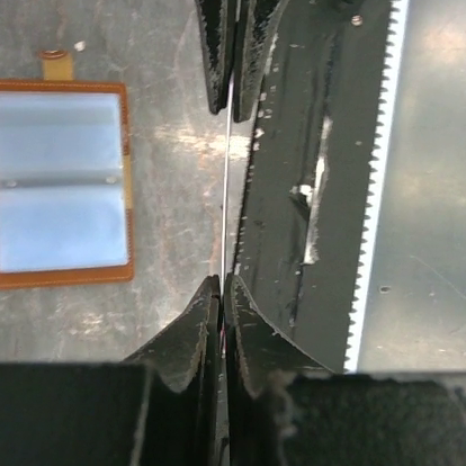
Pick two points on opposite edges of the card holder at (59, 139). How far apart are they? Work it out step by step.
Physical span: about 18.1 cm
Edge pixels: (53, 51), (64, 284)
Span in the image = sqrt((64 - 53)^2 + (284 - 51)^2) = 233 px
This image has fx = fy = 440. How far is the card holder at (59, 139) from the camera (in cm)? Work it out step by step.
Depth = focal length * physical span / span in the image = 440 * 18.1 / 233 = 34.2 cm
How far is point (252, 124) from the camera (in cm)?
38.2
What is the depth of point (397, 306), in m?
0.41
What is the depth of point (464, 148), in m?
0.43
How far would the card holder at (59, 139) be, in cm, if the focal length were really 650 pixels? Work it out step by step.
Depth = focal length * physical span / span in the image = 650 * 18.1 / 233 = 50.5 cm
